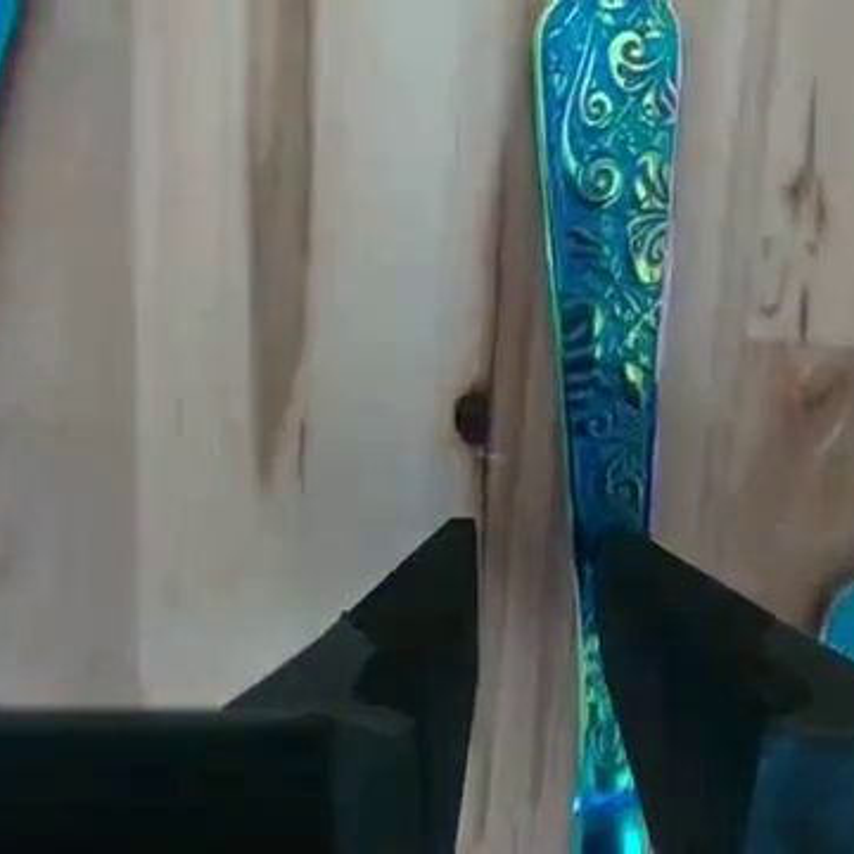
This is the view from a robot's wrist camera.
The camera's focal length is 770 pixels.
How far left/right, up/down and in/out from the fingertips is the rainbow utensil @ [606, 39]? [millimetres] Roughly is fine. Count left and up and forward as positive.
Answer: (-7, 67, 13)
